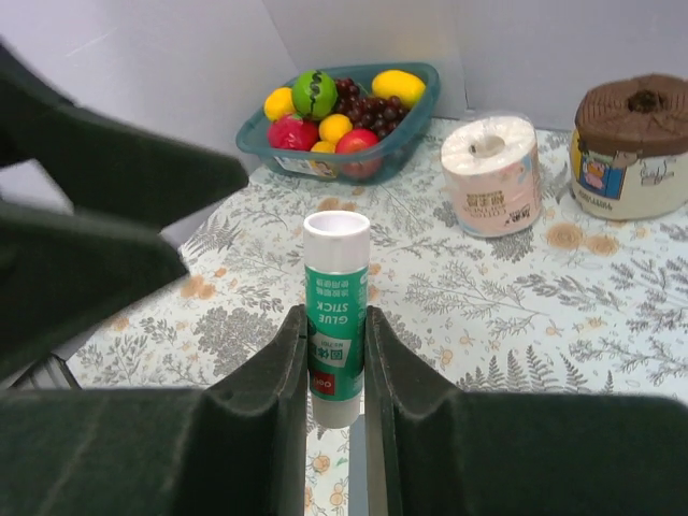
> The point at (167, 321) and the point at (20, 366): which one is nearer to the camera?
The point at (20, 366).
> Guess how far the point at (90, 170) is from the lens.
~6.7 inches.
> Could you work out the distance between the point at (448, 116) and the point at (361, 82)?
~7.1 inches.
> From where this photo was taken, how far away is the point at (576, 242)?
~19.1 inches.
